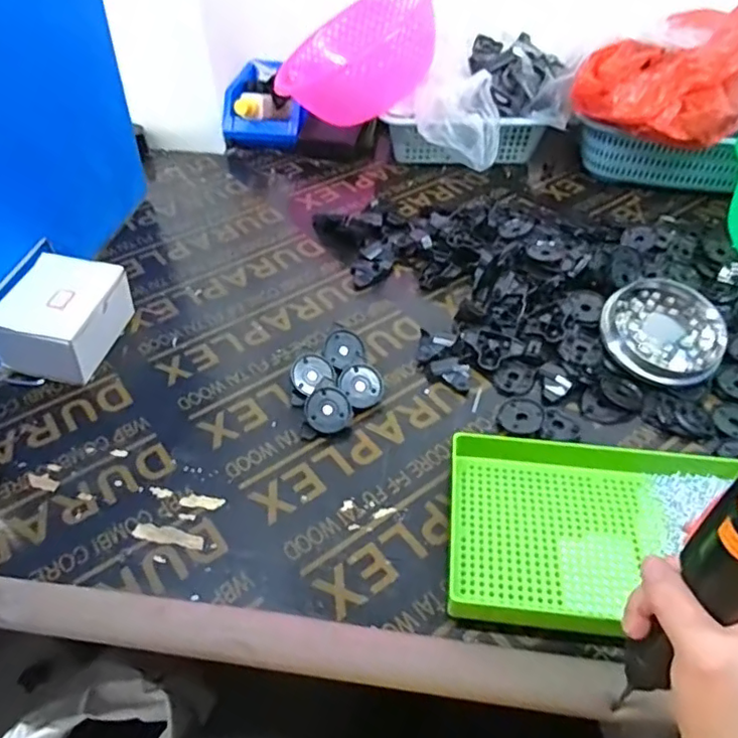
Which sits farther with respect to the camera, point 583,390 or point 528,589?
point 583,390

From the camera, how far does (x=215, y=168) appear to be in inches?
35.74

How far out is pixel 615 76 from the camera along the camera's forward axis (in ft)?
2.477

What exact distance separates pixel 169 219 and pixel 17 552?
0.492 metres

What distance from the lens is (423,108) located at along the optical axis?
2.694ft

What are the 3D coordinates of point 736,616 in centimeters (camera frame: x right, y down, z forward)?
(17.9, 12.1, 28.4)

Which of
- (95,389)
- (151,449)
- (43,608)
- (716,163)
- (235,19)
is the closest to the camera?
(43,608)

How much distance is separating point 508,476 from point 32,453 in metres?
0.430

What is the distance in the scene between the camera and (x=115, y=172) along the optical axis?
2.397ft

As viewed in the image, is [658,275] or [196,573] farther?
[658,275]

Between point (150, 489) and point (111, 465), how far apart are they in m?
0.049

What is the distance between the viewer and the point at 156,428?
548 mm

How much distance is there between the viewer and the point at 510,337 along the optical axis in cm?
61.0

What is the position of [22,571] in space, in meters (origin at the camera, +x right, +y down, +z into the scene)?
(-0.273, 0.160, 0.452)

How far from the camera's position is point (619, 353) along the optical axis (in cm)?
60.4

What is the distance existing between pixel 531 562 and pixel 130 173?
68.2 cm

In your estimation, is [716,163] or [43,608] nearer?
[43,608]

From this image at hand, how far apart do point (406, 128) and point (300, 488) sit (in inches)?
23.39

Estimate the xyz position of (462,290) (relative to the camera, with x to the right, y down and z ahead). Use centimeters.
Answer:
(11.1, -9.3, 69.9)

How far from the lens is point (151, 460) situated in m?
0.523

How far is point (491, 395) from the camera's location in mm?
582

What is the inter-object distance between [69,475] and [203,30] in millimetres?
740

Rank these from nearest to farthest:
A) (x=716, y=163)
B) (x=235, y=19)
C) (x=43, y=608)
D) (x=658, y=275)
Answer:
(x=43, y=608) < (x=658, y=275) < (x=716, y=163) < (x=235, y=19)
